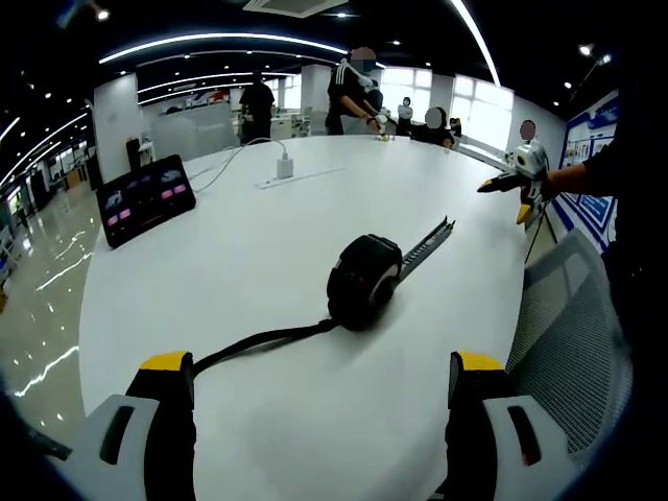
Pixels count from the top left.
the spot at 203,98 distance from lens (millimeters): 4209
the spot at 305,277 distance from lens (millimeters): 282
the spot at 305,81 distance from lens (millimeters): 4731
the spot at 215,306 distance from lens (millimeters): 231
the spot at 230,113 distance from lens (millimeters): 925
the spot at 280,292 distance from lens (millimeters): 259
